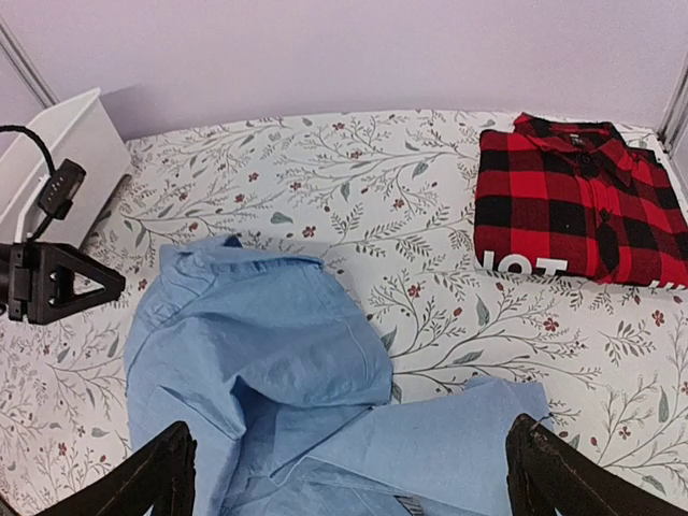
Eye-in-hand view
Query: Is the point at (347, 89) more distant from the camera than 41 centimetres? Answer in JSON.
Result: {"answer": true}
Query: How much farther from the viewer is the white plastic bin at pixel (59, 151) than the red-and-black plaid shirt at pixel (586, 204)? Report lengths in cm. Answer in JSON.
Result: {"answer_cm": 9.7}
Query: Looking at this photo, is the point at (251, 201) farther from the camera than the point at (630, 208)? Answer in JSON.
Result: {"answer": true}
